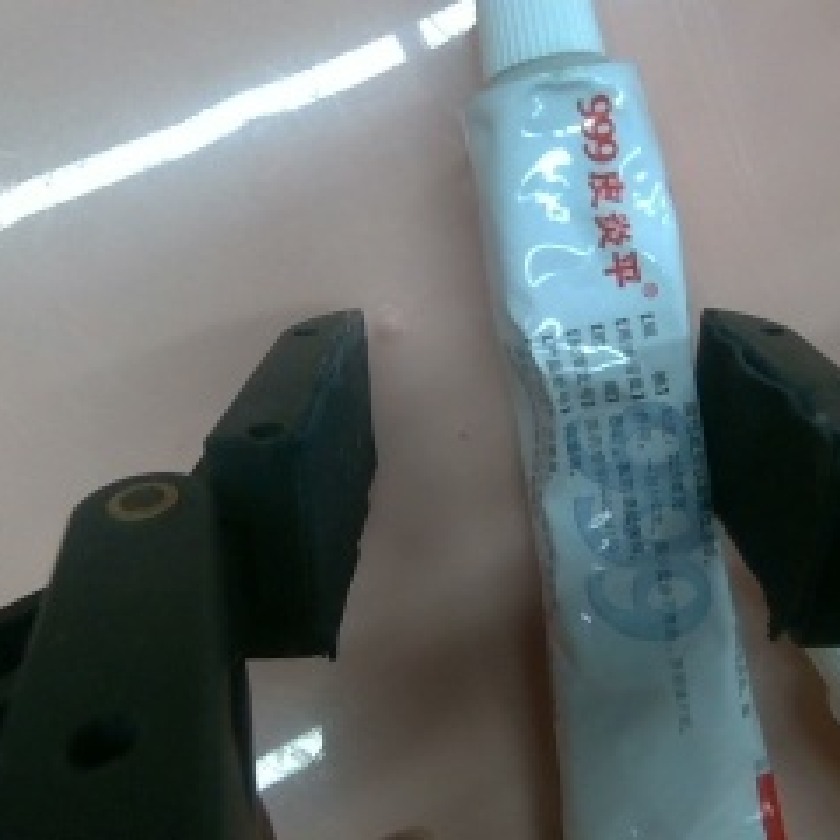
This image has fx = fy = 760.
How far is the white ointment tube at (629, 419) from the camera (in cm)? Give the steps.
Real size ≈ 2.3 cm
Endpoints: (518, 435), (699, 410)
Size in the image = √((699 - 518)² + (435 - 410)²) = 183 px
Depth = focal length × real size / size in the image = 760 × 2.3 / 183 = 9.6 cm
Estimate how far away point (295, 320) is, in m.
0.105
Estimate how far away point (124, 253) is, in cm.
10.3
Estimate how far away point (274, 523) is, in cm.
7.1
